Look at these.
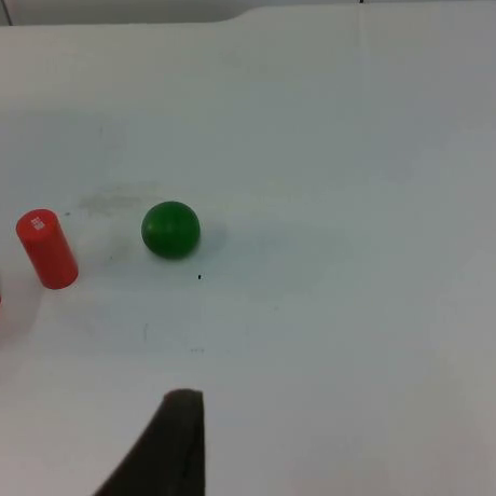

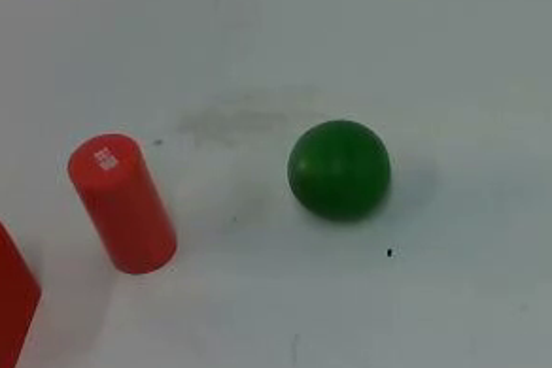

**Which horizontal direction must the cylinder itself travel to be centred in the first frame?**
right

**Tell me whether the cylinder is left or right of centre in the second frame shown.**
left

